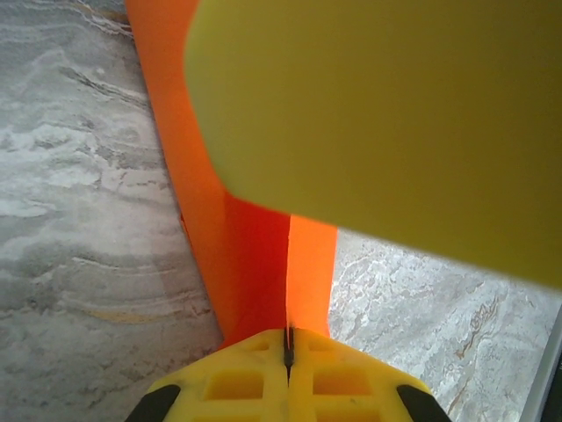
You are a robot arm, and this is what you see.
If I'm looking through this camera, how far away is point [62, 246]? Report lengths in cm. Return JSON.
Answer:
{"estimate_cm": 7.6}
Compared with point [241, 323], is point [424, 339] closer to the camera? Return JSON.
Answer:
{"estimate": false}
Is the camera more than 10 centimetres away from point [90, 251]? Return JSON.
Answer:
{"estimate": false}
When you look at this photo, can you tell me which of the two, point [426, 268] or point [206, 207], is positioned farther away from the camera that took it? Return JSON.
Answer:
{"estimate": "point [426, 268]"}
Distance from point [90, 251] to point [426, 268]? Report lengths in cm. Return JSON.
Answer:
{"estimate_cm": 15.7}
does point [114, 184] sit further than 13 centimetres away from the lens
Return JSON.
Answer:
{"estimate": false}
